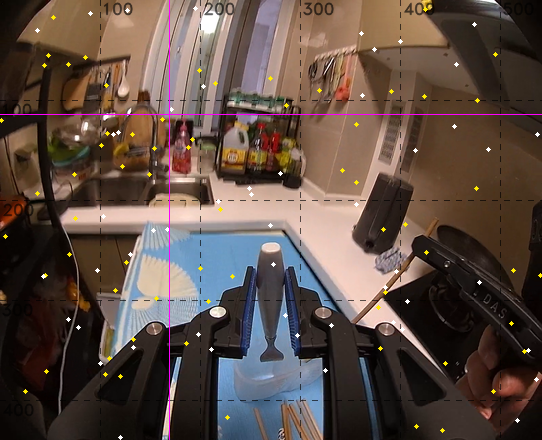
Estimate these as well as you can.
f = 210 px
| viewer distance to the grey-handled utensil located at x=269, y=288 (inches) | 4.7 |
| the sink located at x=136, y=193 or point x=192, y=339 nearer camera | point x=192, y=339 |
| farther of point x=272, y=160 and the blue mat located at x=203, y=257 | point x=272, y=160 |
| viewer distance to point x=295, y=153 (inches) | 37.4 |
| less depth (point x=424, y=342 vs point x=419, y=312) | point x=424, y=342 |
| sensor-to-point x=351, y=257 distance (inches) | 22.6 |
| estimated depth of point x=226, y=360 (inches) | 11.9 |
